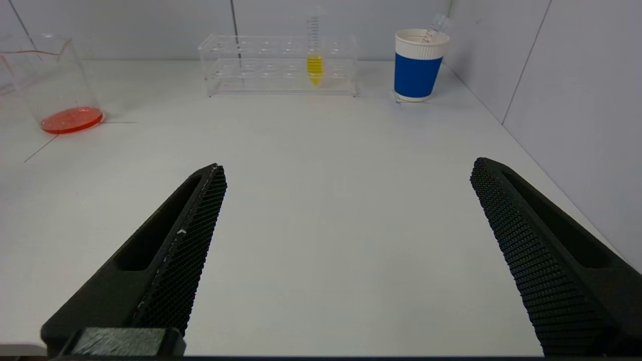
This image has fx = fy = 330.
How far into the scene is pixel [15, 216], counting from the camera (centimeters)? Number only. 30.3
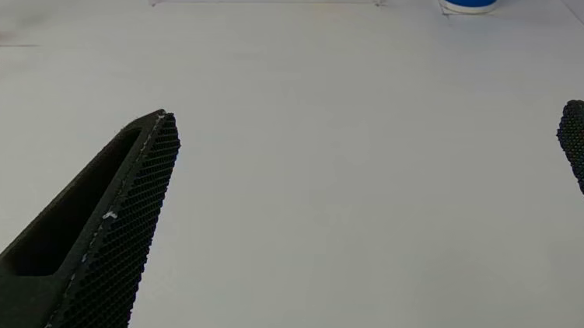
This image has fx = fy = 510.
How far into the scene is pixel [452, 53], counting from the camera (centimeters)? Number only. 42.8
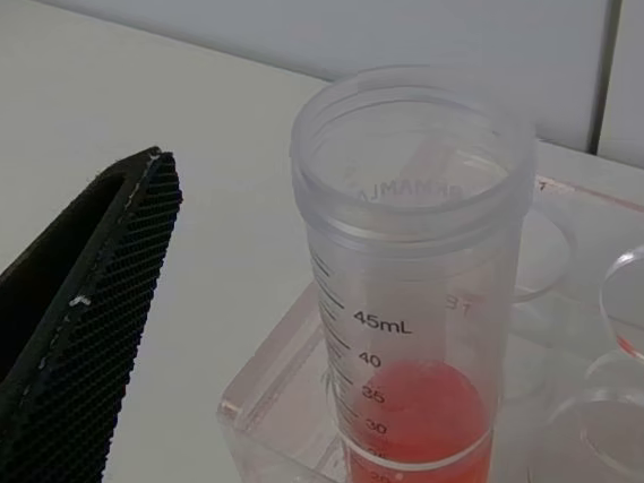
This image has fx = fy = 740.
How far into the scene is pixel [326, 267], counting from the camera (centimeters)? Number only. 9.4
